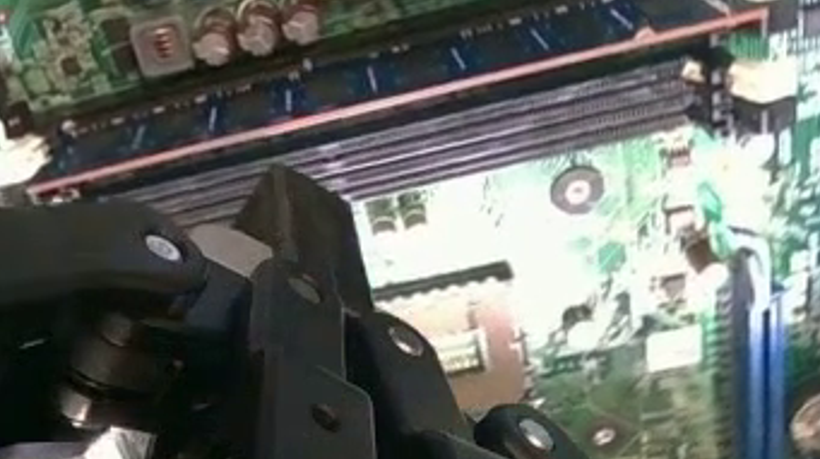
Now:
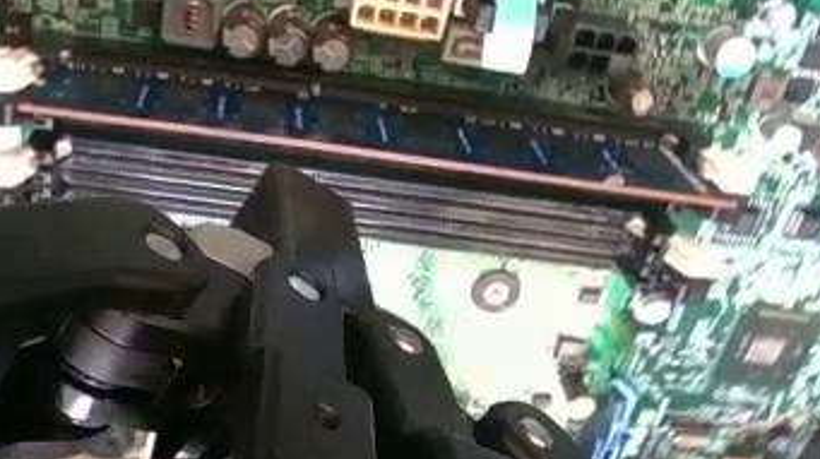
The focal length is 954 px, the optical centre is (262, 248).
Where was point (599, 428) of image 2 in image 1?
[744, 294]
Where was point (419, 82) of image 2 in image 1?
[406, 18]
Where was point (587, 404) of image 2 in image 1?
[720, 271]
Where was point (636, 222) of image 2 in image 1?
[689, 67]
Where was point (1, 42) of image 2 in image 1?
[9, 136]
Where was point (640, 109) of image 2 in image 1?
out of view
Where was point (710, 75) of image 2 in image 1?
out of view
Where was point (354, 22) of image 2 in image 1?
out of view
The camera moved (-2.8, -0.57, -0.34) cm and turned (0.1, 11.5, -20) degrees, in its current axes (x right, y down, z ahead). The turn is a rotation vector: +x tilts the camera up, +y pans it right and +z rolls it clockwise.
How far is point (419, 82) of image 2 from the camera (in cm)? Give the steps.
Match in image 1: (406, 18)
Lens distortion: small
With the camera's turn undone = (406, 18) rotated by (-0.1, -11.5, 20) degrees = (286, 53)
Parallax in x = 286 − 419 = -133 px
Pixels from centre = 286 − 262 = 24 px
Depth = (focal length × move right − pixels from centre × move ahead) / parallax = (954 × (-2.8) − 24 × (-0.34)) / (-133) = (-2671.2 − (-8.16)) / (-133) = -2663.04 / (-133) = 20.0 cm
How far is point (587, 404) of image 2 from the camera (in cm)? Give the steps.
Match in image 1: (720, 271)
Lens distortion: small
With the camera's turn undone = (720, 271) rotated by (-0.1, -11.5, 20) degrees = (474, 384)
Parallax in x = 474 − 587 = -113 px
Pixels from centre = 474 − 262 = 212 px
Depth = (focal length × move right − pixels from centre × move ahead) / parallax = (954 × (-2.8) − 212 × (-0.34)) / (-113) = (-2671.2 − (-72.08)) / (-113) = -2599.12 / (-113) = 23.0 cm
